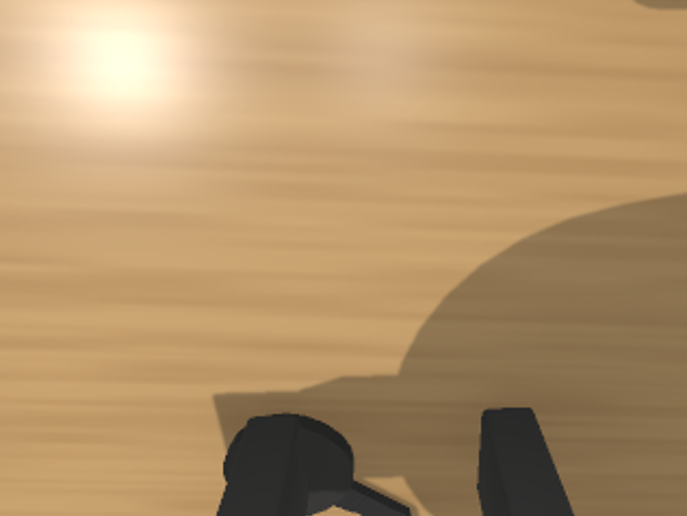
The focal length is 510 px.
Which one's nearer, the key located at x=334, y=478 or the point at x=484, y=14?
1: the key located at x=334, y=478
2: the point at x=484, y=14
2: the point at x=484, y=14
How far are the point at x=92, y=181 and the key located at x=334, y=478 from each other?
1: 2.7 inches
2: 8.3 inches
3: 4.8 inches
1: 2.7 inches
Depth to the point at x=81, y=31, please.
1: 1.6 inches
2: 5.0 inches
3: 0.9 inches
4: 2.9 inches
4: 2.9 inches
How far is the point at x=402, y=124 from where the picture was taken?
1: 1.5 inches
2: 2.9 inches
2: 2.9 inches
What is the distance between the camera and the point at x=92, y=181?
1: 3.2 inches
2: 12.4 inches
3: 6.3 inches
1: 3.2 inches
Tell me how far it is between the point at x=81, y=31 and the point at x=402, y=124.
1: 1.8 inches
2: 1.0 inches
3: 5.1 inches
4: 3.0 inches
1: 1.8 inches
